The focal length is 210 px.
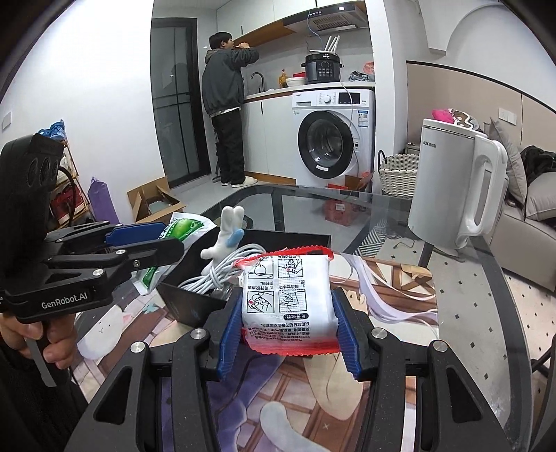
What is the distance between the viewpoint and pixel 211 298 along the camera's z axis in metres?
0.175

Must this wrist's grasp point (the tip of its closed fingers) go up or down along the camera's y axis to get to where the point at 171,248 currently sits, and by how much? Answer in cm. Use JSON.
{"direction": "up", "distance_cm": 3.1}

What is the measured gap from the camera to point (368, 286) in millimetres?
268

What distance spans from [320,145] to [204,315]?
150.0cm

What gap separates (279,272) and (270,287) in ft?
0.035

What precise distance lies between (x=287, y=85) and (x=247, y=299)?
1834mm

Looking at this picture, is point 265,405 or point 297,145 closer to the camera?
point 265,405

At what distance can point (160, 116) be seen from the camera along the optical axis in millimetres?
1600

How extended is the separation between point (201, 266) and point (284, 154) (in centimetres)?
167.6

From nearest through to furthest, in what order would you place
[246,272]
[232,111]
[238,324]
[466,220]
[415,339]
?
[238,324], [246,272], [415,339], [466,220], [232,111]

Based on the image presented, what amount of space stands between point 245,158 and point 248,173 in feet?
0.562

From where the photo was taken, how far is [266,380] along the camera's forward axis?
173mm

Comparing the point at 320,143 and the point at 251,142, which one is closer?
the point at 320,143

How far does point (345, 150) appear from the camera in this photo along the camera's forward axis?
121.0 centimetres

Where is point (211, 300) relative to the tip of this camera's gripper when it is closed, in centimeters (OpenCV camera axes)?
(-6.9, 1.6, 4.7)

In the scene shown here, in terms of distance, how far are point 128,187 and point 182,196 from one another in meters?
0.856

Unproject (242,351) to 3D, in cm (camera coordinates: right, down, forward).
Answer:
(-5.0, 11.8, 20.2)

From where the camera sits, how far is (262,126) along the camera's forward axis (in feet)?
5.679

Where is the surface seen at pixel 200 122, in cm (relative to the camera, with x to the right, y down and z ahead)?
(-98.4, -132.1, 197.8)

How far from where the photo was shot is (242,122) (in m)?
1.869

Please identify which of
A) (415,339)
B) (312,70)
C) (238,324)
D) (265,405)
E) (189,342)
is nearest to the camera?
(189,342)

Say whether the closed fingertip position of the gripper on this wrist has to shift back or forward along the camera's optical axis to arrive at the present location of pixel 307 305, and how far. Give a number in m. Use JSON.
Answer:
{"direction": "back", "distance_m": 0.026}

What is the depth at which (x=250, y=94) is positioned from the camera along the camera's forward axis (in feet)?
6.954

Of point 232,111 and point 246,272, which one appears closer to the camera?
point 246,272

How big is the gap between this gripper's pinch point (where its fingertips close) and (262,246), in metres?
0.142

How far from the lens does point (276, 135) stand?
1.686 m

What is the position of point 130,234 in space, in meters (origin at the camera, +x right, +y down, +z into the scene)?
(-0.139, -0.005, 0.150)
